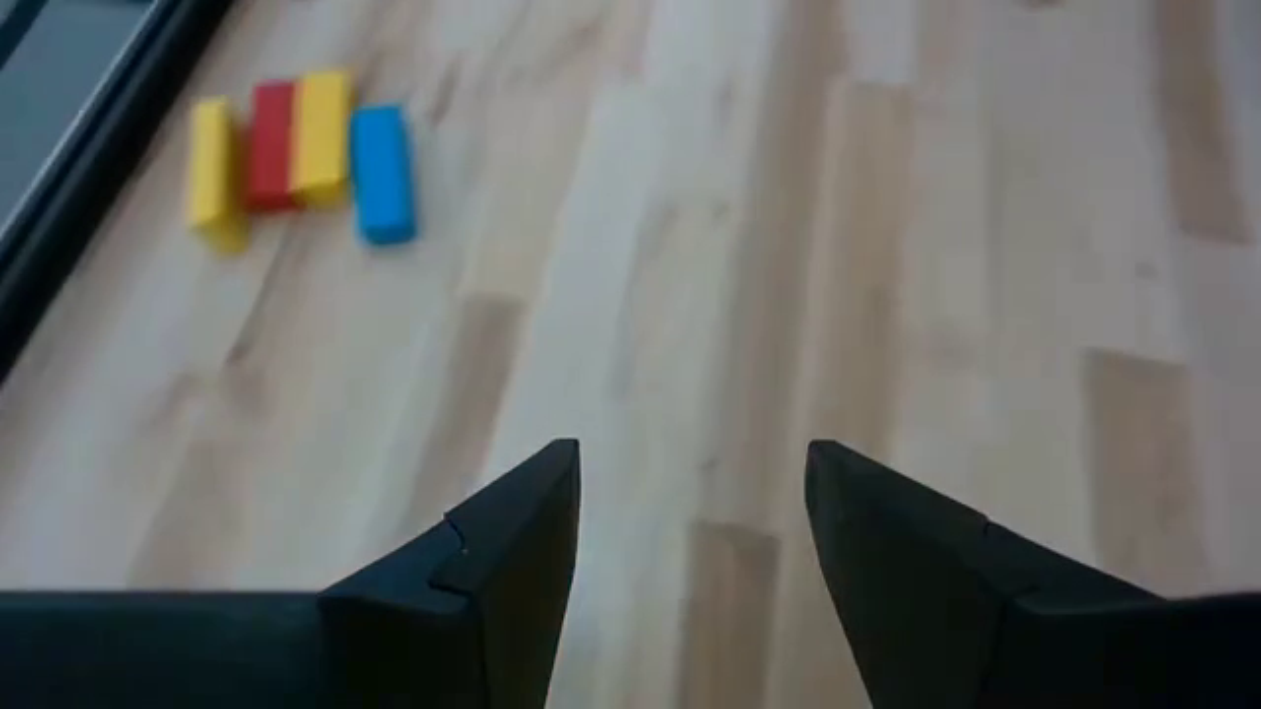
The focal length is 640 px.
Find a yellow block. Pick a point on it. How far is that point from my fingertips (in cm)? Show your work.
Where the fingertips would meet: pixel (695, 472), depth ~ 11.0 cm
Yellow block: pixel (326, 95), depth ~ 33.0 cm
Forward = object depth - fingertip depth = 33.0 - 11.0 = 22.0 cm
Right of the fingertips ~ -17.2 cm
Down from the fingertips ~ -15.7 cm
Total distance = sqrt(forward**2 + right**2 + down**2) = sqrt(22.0**2 + (-17.2)**2 + (-15.7)**2) = 32.0 cm
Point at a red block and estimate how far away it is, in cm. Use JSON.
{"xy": [268, 197], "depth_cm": 31.4}
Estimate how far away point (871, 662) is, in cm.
8.4
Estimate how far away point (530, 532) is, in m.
0.073
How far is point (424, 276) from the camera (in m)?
0.311
